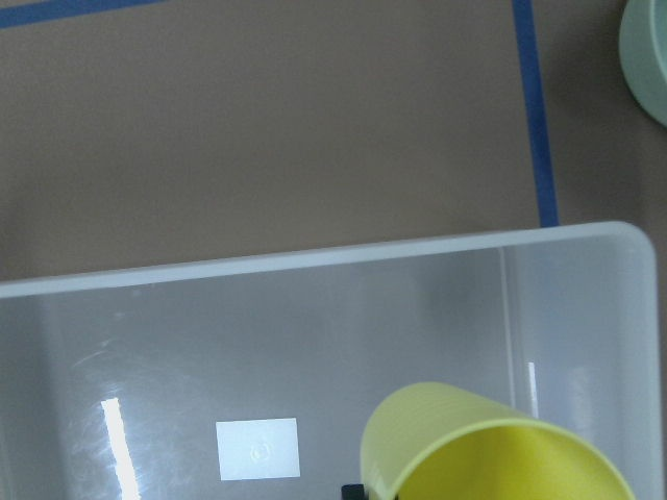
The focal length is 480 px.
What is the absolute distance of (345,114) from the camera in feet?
0.80

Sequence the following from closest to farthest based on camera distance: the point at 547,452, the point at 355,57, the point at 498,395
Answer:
the point at 547,452 → the point at 355,57 → the point at 498,395

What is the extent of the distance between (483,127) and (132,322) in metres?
0.21

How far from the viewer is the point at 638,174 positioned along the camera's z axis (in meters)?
0.25

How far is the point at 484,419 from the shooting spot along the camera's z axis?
0.590 ft

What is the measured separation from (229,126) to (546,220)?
0.17 meters

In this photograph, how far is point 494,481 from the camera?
197mm

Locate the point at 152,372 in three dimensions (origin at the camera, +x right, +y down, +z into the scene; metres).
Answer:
(-0.096, 0.064, 0.258)

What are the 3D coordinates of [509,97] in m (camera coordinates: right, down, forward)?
(0.087, -0.078, 0.241)

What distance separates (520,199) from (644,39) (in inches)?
3.72

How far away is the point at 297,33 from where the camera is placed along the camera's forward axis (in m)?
0.24

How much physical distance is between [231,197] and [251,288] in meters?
0.05

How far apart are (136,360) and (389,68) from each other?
200mm

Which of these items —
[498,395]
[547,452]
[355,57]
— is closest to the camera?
[547,452]

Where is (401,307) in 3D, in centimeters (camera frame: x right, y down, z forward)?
(3.5, 2.9, 25.2)

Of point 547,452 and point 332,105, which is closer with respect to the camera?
point 547,452

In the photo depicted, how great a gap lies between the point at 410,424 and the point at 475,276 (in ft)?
0.31

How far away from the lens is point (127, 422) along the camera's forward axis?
26.1cm

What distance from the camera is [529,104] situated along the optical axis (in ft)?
0.81

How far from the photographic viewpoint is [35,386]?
0.836ft

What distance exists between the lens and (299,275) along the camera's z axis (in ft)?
0.82

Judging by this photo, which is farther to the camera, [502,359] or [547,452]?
[502,359]

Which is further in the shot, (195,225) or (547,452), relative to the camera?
(195,225)
